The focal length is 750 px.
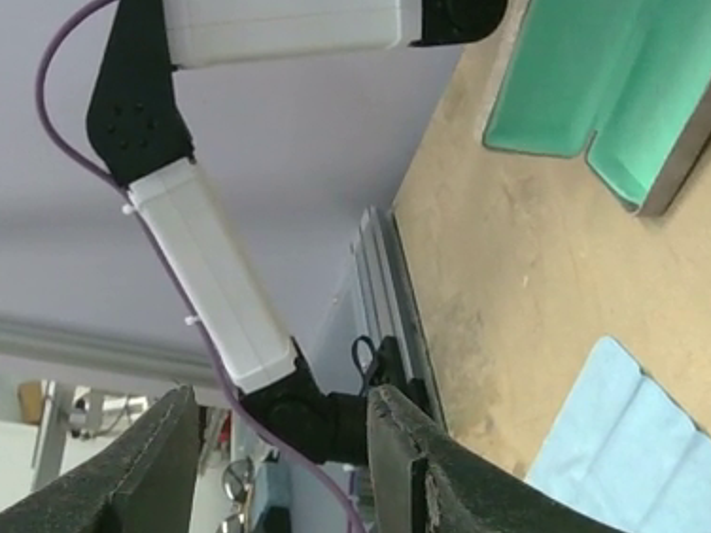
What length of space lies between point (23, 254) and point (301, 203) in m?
0.35

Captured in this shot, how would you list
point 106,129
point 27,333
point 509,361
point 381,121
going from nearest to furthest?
point 106,129 < point 509,361 < point 381,121 < point 27,333

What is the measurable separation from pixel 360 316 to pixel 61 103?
38.8cm

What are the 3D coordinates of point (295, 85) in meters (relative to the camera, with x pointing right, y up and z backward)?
(-0.061, 0.179, -0.748)

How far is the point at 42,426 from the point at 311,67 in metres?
1.04

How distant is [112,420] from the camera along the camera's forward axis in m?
1.45

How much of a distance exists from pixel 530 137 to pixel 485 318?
0.568ft

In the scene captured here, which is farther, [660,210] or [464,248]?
[464,248]

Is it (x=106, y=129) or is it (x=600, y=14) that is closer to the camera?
(x=600, y=14)

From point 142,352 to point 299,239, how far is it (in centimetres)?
29.7

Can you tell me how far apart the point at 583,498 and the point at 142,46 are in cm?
38.9

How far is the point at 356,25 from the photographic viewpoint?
530 millimetres

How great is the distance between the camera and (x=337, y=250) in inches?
35.49

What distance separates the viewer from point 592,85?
43.6cm

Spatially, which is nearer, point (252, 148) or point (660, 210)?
point (660, 210)

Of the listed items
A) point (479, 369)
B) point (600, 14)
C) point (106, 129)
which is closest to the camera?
point (600, 14)

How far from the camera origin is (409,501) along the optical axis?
100 millimetres

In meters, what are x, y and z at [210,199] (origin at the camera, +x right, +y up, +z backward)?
(-0.107, 0.049, -0.542)

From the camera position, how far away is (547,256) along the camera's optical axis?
51.6cm

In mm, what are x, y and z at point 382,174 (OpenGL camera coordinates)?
(28, 100, -831)

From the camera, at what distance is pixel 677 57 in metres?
0.40

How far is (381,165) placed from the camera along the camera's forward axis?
2.700 feet

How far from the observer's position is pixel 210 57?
1.676ft
